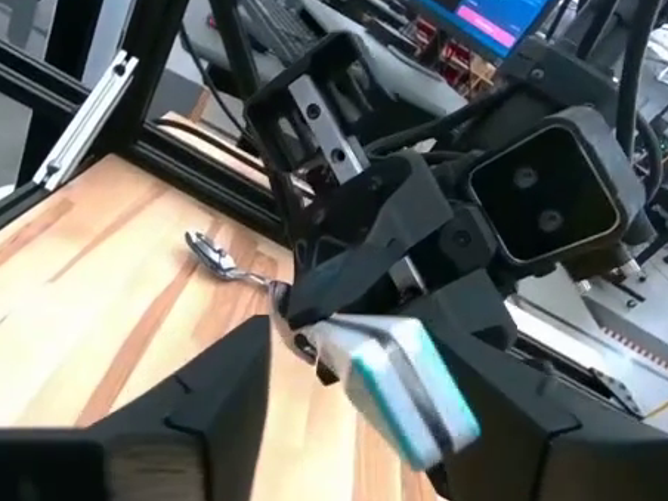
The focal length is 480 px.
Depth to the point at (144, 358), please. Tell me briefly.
Looks like 33.2 centimetres.

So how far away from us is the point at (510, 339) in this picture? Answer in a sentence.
The camera is 16.4 centimetres from the point at (510, 339).

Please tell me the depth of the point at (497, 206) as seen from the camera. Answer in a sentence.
It's 19.2 centimetres away.

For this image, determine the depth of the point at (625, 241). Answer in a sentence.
Its depth is about 17.5 centimetres.

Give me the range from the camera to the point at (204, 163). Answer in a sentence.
I'd estimate 55.7 centimetres.

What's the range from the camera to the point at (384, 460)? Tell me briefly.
Somewhere near 38.4 centimetres.

